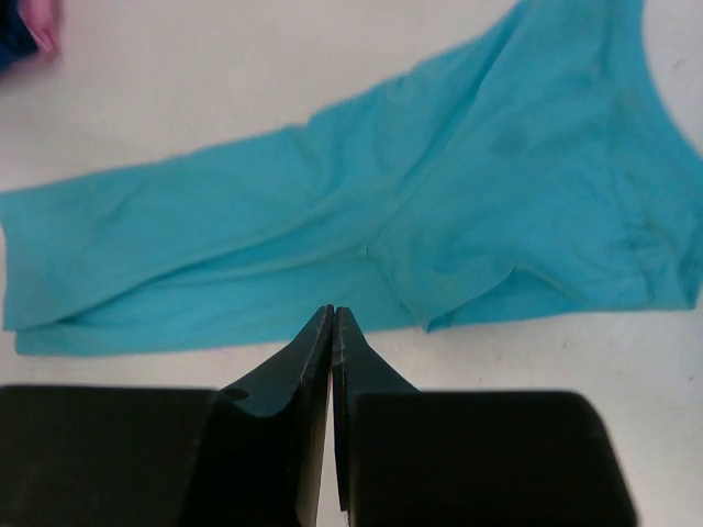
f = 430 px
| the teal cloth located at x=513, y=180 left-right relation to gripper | Right |
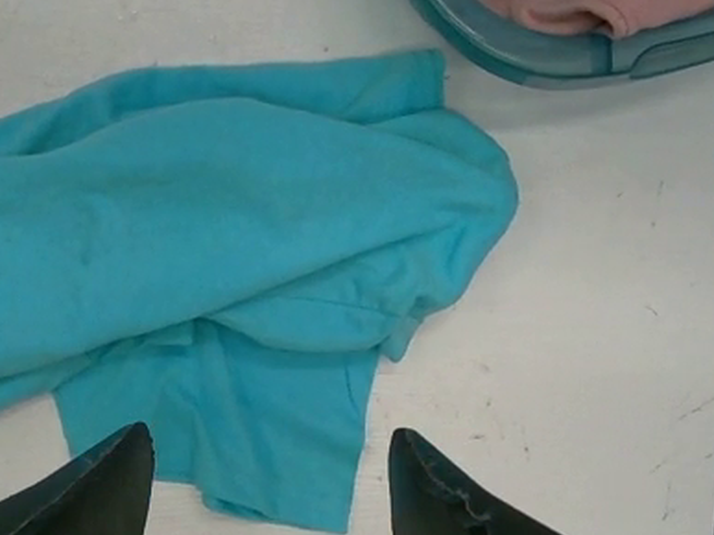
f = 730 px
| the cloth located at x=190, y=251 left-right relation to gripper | Left |
